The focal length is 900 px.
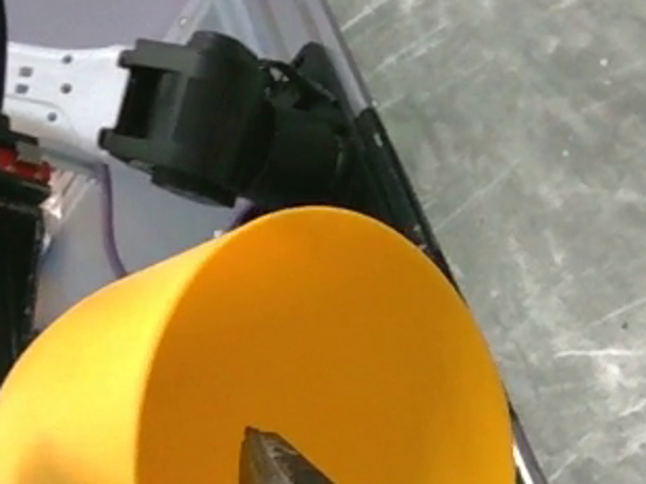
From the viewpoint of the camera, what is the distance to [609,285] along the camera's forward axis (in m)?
0.42

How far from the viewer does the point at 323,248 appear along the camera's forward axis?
0.17m

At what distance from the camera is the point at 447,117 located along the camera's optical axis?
1.745 ft

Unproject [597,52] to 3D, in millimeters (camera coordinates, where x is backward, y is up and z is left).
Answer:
(-468, 87, -125)

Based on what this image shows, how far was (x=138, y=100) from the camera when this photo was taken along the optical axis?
495 millimetres

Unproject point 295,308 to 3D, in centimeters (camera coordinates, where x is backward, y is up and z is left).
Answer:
(-16.2, -1.2, 0.5)

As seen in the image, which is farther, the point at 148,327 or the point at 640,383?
the point at 640,383

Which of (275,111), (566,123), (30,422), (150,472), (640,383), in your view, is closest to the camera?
(150,472)

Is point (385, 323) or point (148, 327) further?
point (385, 323)

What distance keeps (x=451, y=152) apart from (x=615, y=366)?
0.16 metres

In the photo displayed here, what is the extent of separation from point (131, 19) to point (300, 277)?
696mm

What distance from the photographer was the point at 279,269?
15.9 cm

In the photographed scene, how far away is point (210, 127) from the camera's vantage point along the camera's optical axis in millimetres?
491

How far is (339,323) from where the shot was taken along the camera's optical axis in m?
0.17

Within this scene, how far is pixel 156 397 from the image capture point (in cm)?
13.7

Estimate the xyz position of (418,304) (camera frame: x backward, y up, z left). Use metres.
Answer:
(-0.181, -0.012, -0.018)

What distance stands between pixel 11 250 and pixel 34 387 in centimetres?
11.8

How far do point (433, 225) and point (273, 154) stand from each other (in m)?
0.10

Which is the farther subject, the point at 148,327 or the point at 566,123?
the point at 566,123

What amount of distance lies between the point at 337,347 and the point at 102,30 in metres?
0.70

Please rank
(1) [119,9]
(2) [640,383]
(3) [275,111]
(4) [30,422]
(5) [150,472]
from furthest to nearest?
(1) [119,9], (3) [275,111], (2) [640,383], (4) [30,422], (5) [150,472]

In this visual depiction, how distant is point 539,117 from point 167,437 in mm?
378

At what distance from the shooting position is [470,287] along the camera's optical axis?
48.4 cm
